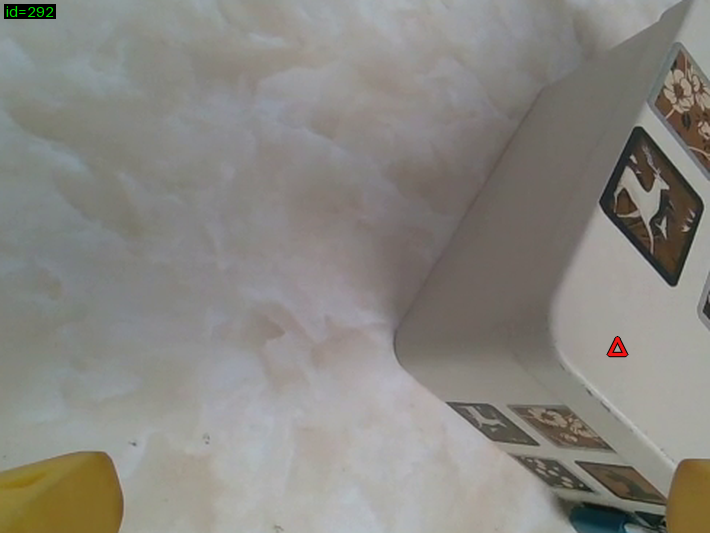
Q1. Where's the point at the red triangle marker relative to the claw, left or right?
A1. right

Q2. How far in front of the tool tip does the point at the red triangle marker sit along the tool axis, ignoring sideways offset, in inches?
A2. 2.6

